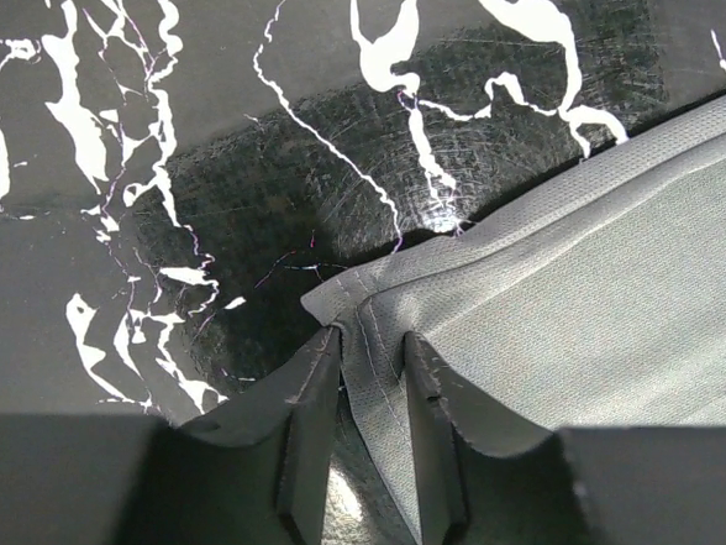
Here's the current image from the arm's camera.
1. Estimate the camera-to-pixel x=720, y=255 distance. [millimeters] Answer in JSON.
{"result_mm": 158}
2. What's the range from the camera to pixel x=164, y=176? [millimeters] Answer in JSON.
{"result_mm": 139}
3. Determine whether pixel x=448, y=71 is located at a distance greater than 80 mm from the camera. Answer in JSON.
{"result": true}
